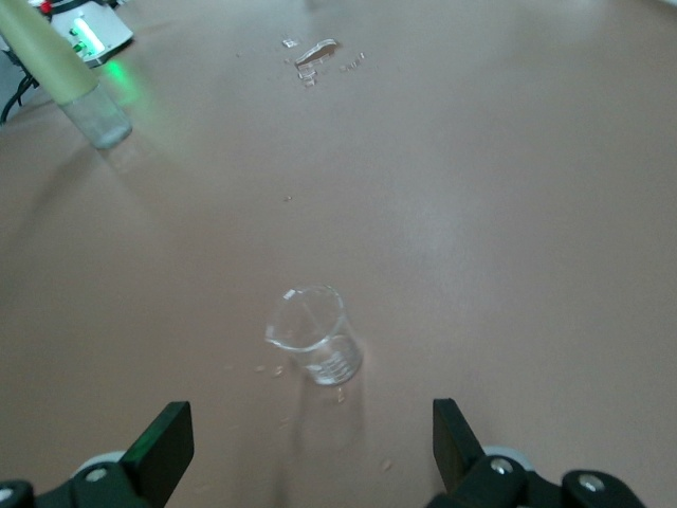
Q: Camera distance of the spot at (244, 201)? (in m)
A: 0.470
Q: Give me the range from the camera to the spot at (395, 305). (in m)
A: 0.321
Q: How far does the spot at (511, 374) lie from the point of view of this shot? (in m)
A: 0.262
